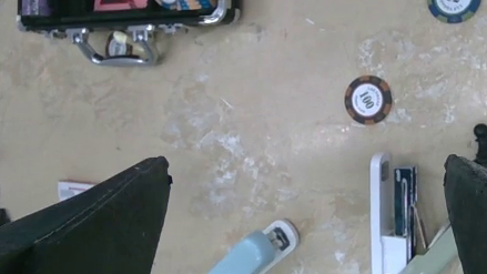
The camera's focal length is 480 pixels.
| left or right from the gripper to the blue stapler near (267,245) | left |
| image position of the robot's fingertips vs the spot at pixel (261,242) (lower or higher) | higher |
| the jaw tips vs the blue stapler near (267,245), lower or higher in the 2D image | higher |
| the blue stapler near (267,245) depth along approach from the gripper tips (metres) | 0.10 |
